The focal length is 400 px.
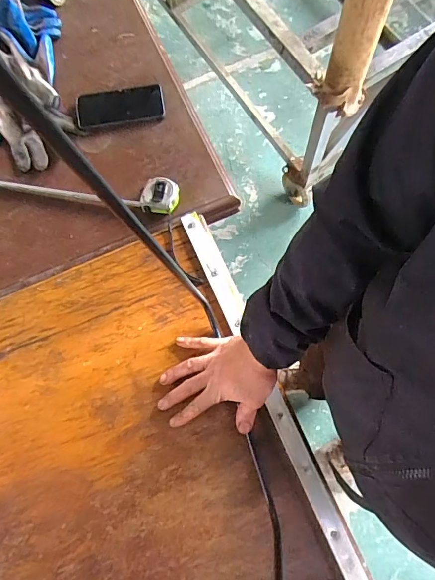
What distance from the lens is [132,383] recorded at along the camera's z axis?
61.9cm

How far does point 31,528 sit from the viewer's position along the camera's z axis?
0.570 metres

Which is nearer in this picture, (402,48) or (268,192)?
(402,48)

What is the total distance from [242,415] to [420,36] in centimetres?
101.6

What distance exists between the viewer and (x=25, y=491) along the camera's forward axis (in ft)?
1.920

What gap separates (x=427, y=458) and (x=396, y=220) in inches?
7.08

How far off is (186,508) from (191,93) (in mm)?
1642

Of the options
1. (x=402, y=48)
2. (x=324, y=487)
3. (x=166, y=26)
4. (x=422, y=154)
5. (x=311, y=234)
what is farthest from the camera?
(x=166, y=26)

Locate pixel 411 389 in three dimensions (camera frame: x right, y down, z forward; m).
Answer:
(0.131, 0.067, 0.263)

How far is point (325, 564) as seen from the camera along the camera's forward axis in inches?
21.02

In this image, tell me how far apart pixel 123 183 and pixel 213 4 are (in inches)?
61.77

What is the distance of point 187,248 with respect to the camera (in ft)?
2.215

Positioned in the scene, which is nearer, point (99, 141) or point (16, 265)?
point (16, 265)

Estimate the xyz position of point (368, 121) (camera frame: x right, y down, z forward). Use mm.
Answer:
(120, -133, 318)

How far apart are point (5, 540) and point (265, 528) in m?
0.376

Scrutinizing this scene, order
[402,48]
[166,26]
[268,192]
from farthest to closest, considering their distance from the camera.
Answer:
[166,26]
[268,192]
[402,48]

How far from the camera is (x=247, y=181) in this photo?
5.151 ft

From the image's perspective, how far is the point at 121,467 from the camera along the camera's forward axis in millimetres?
592

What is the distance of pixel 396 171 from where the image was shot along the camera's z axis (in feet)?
0.942

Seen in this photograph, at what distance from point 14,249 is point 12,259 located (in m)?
0.017

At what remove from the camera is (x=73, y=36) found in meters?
0.833

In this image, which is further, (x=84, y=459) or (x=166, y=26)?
(x=166, y=26)

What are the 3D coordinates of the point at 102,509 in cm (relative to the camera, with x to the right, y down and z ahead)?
(-16.7, 32.3, 57.5)
